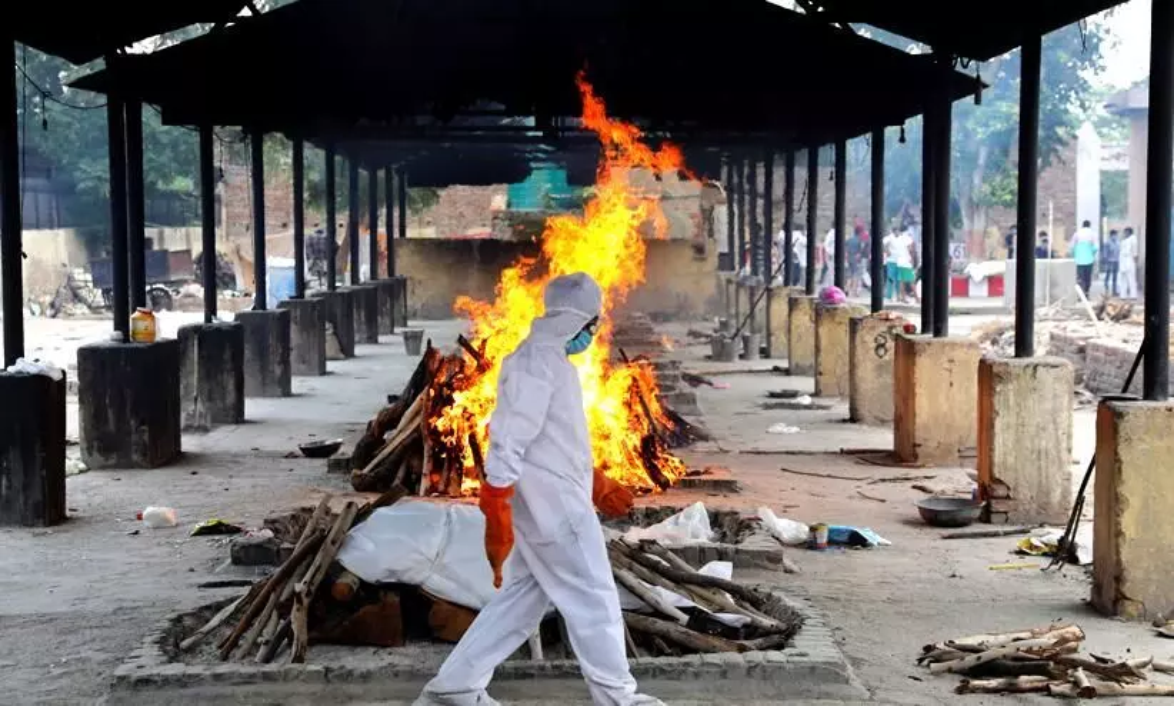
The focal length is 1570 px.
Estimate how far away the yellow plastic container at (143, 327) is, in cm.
1493.0
